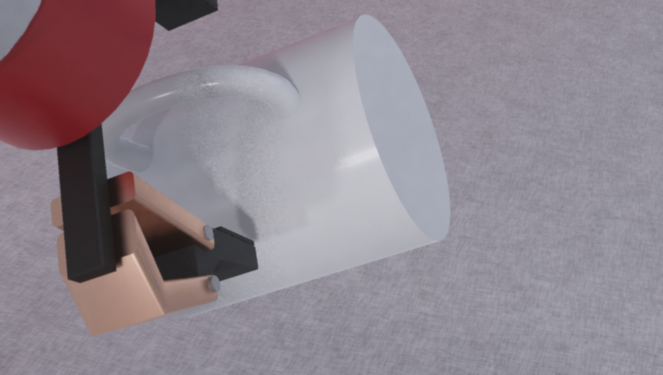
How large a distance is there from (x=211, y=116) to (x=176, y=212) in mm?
82

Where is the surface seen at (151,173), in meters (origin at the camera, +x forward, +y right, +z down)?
(0.353, -0.062, -0.005)

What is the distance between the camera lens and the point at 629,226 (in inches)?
73.70

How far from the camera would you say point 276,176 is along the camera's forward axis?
13.26 inches

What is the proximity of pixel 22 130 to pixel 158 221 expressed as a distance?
0.042m

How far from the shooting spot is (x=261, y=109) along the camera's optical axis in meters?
0.341

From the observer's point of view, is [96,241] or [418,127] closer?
[96,241]

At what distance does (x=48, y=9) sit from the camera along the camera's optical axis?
0.744 feet

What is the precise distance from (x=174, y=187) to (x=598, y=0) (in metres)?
2.651

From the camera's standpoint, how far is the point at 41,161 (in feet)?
6.829

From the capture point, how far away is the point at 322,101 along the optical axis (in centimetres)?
33.2

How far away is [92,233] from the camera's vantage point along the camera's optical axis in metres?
0.254

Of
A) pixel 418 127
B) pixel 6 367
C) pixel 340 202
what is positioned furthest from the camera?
pixel 6 367

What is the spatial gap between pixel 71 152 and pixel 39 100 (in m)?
0.025

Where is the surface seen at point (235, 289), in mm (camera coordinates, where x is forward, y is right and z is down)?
(368, -34, 37)

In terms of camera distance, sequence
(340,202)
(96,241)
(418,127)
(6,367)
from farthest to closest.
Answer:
(6,367)
(418,127)
(340,202)
(96,241)

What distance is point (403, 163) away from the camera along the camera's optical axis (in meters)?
0.348

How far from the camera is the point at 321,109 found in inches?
13.04

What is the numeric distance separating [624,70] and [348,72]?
2.231 metres

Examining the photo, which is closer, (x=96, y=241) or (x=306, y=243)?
(x=96, y=241)

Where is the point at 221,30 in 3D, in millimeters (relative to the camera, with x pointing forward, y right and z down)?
(2658, -284, -407)

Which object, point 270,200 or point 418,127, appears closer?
point 270,200

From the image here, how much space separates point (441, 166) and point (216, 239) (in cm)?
12.5
